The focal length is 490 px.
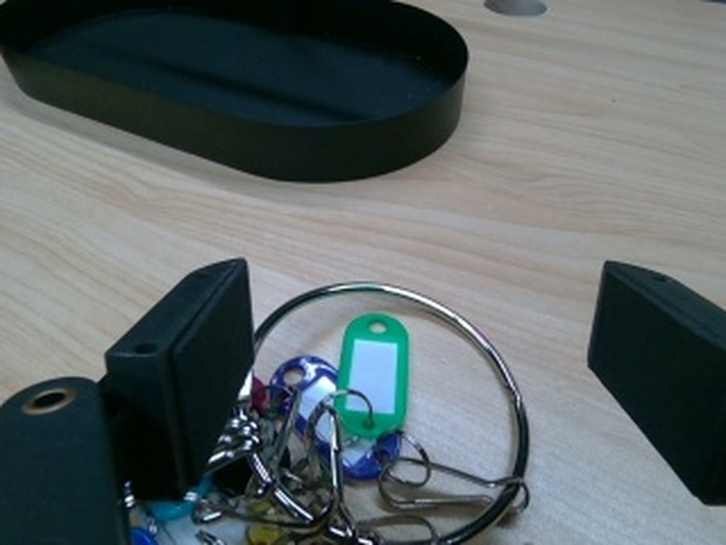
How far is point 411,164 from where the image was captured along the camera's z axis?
0.239 metres

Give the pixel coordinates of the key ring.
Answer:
(389,400)

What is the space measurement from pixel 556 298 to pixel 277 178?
13.3 centimetres

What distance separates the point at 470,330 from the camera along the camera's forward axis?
167 mm

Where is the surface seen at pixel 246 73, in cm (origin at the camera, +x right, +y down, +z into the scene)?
(-7.1, -12.2, 30.5)

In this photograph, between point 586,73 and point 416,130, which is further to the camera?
point 586,73

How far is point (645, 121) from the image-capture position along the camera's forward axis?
26.6cm

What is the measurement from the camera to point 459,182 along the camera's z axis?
0.229 m

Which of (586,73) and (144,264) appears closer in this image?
(144,264)

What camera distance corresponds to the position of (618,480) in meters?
0.135

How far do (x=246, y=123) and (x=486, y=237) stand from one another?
0.373 ft

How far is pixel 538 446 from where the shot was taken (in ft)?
0.466

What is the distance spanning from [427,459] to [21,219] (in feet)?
0.648

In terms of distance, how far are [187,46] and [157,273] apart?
0.689ft

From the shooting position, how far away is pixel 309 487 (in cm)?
11.9

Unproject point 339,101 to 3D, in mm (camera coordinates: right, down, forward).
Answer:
(-13, -98, 281)

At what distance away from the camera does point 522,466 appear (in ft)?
0.428

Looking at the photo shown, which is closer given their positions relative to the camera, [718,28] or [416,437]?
[416,437]
